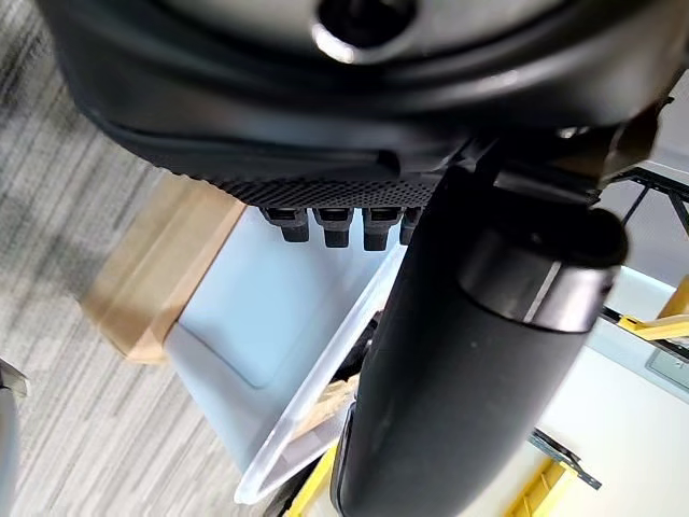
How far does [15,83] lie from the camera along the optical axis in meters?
0.39

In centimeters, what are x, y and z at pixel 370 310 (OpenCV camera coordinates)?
(1.3, 4.9, 39.8)

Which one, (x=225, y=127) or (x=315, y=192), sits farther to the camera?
(x=315, y=192)

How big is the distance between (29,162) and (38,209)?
0.236 ft

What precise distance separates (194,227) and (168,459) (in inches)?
37.88

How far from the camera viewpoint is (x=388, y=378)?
0.07m

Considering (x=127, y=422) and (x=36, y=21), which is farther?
(x=127, y=422)

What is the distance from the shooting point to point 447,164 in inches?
2.34

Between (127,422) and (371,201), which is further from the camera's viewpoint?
(127,422)

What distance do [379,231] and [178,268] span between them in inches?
19.25

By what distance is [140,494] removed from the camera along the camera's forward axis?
1.07 m

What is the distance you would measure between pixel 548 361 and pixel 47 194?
2.154ft

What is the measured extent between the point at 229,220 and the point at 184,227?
3.38 inches

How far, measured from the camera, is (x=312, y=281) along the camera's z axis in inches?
17.61

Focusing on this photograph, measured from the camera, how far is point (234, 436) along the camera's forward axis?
0.43 meters

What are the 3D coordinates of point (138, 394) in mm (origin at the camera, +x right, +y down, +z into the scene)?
(-564, 315, 830)

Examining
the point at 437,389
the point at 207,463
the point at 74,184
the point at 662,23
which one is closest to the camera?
the point at 662,23

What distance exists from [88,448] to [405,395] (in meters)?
1.08

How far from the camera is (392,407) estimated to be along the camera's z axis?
74 mm

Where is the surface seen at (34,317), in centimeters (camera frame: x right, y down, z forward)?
(-55.4, 7.9, 55.0)

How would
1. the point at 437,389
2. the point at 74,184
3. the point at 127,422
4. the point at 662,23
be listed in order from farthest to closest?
1. the point at 127,422
2. the point at 74,184
3. the point at 437,389
4. the point at 662,23

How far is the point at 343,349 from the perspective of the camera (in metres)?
0.40

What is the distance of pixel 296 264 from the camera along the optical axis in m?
0.47
